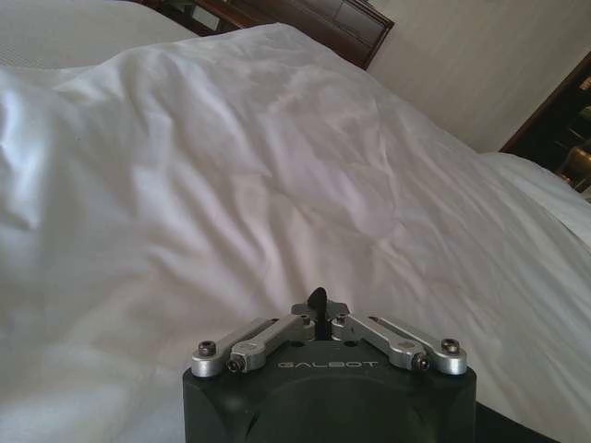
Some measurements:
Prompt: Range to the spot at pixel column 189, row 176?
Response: Around 0.301 m.

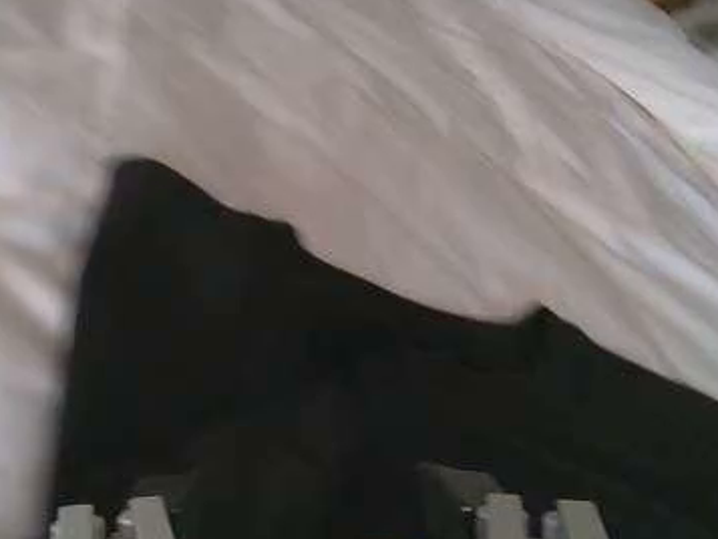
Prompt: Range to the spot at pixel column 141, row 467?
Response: Around 0.258 m.

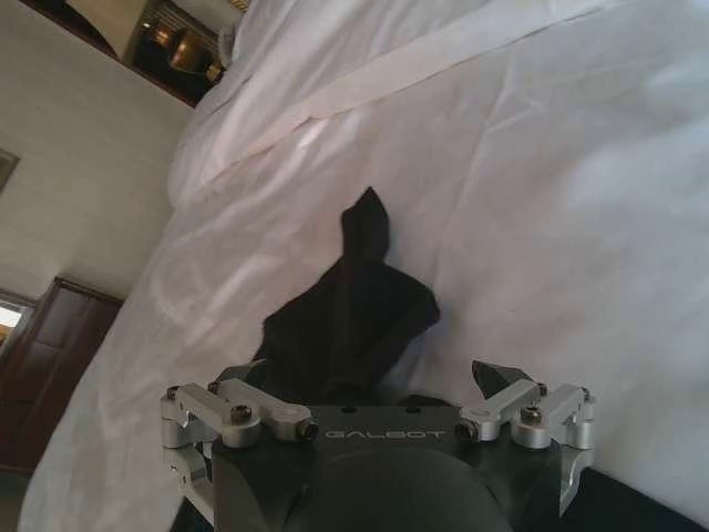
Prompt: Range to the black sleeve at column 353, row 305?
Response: Around 0.310 m.

